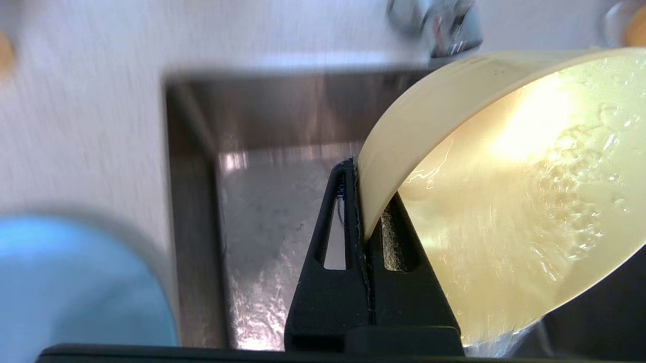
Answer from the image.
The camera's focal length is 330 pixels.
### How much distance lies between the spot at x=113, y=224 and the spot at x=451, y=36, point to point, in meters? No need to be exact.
0.37 meters

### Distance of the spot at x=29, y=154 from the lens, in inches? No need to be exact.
10 inches

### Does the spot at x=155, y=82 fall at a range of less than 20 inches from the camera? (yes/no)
yes

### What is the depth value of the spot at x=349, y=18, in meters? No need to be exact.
0.34 meters

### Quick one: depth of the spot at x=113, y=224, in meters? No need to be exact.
0.25 meters

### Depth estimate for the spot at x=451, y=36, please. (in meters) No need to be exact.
0.35 meters

